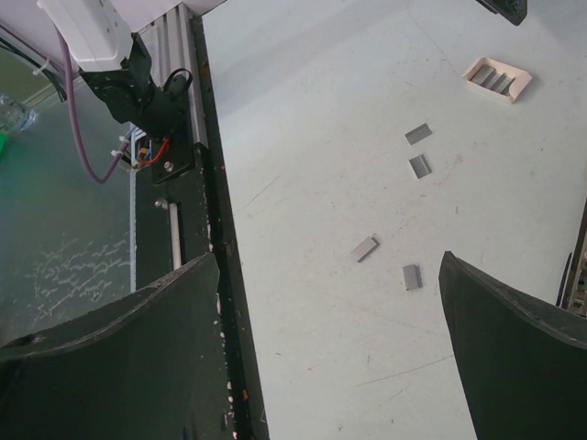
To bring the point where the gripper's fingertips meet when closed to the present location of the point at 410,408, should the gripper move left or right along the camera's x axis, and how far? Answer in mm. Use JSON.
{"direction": "right", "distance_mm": 86}

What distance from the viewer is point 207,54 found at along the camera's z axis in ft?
2.217

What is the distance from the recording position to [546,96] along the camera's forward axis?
371 millimetres

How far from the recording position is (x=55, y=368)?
0.065 meters

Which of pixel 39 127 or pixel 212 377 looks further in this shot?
pixel 39 127

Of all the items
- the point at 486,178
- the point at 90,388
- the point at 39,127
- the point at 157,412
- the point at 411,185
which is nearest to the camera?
the point at 90,388

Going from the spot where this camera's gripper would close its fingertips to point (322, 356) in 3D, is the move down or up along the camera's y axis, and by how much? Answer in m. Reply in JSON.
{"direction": "down", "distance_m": 0.114}

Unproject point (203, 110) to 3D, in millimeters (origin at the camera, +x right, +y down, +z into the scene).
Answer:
(-136, -168, 622)

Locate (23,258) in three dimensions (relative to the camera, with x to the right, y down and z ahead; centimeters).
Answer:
(-43.1, 6.3, 67.5)

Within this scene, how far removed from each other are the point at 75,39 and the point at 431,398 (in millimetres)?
519

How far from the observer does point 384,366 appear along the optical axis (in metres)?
0.347

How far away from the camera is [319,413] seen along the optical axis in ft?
1.178

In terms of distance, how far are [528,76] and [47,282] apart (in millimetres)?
694

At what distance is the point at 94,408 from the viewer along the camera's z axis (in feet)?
0.246

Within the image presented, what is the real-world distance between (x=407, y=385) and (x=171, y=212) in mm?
376

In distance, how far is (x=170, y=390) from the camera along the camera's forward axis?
10.8cm

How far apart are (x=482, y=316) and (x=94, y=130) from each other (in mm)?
770

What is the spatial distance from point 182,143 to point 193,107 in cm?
6.4

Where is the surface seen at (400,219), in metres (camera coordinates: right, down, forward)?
(0.109, 0.000, 0.394)

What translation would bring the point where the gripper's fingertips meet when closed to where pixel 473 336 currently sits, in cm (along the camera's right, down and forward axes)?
(3.9, 1.7, -3.9)

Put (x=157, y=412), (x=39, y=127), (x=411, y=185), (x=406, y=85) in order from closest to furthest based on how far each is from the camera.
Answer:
(x=157, y=412)
(x=411, y=185)
(x=406, y=85)
(x=39, y=127)

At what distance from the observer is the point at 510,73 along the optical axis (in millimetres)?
396

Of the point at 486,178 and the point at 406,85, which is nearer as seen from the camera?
the point at 486,178

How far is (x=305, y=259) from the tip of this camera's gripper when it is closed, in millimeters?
281

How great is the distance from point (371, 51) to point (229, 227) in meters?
0.290

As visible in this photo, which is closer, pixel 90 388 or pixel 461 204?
pixel 90 388

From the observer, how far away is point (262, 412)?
1.277 feet
